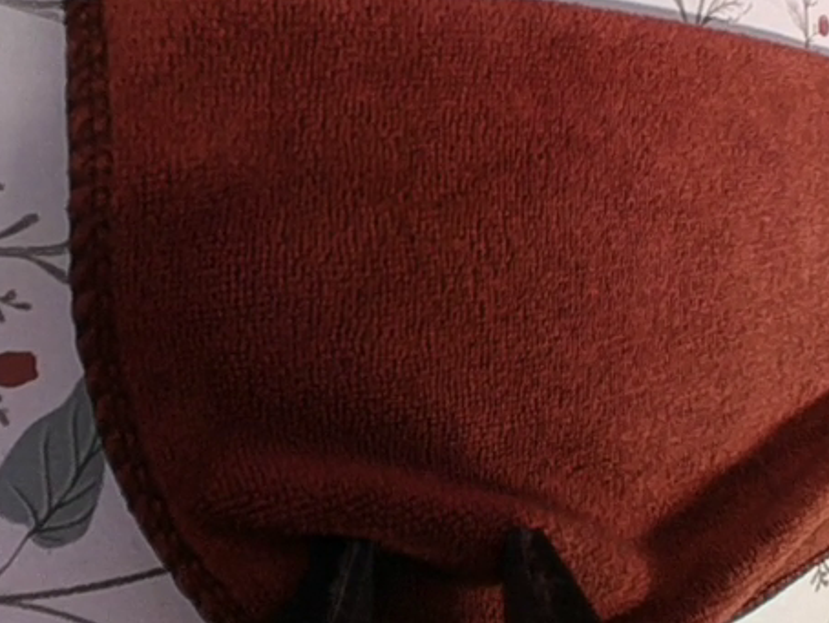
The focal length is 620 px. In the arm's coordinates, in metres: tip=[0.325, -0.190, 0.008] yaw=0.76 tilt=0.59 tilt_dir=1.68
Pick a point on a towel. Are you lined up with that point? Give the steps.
Towel: pixel (444, 273)
Going straight down, the gripper lands at: (438, 553)
Gap right in the picture ≈ 0.002 m
Gap up in the picture ≈ 0.047 m
Picture right, in the arm's axes = (cos(yaw), sin(yaw)) = (cos(0.76), sin(0.76)) = (0.725, 0.689)
Picture up, in the arm's axes = (-sin(yaw), cos(yaw)) = (-0.689, 0.725)
Move = gap right × picture right + gap up × picture up = 0.002 × (0.725, 0.689) + 0.047 × (-0.689, 0.725) = (-0.031, 0.035) m
Target = tip + move = (0.325, -0.190) + (-0.031, 0.035) = (0.294, -0.155) m
Length of the move = √((-0.031)² + 0.035²) = 0.047 m
Lined up (within 0.02 m)? 0.047 ≥ 0.02, so no
